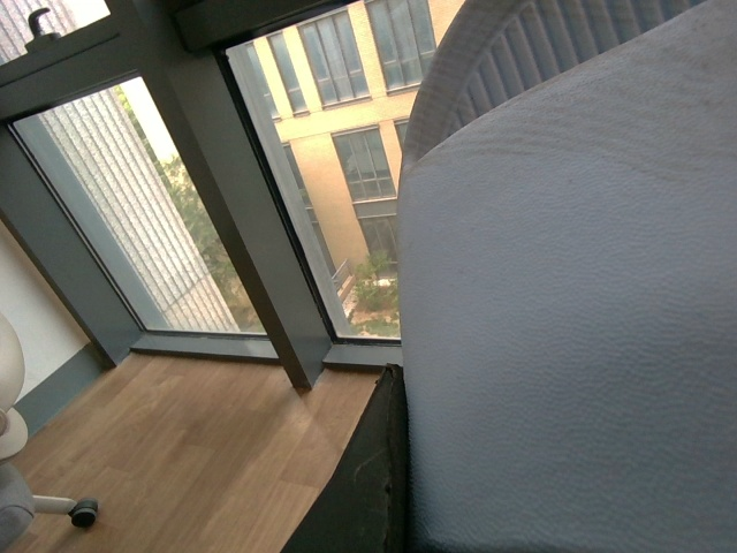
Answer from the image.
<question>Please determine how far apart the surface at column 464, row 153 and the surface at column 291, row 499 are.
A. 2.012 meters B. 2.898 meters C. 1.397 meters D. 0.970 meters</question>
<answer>D</answer>
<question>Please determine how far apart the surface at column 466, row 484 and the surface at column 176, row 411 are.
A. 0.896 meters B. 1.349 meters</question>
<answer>B</answer>
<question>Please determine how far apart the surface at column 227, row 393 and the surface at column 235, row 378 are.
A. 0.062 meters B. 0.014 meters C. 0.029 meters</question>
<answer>A</answer>
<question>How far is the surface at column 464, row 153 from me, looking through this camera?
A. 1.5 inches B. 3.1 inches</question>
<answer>B</answer>
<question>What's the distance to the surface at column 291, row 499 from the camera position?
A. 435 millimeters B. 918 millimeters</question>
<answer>B</answer>
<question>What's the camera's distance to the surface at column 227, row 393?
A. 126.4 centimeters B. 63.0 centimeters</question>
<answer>A</answer>
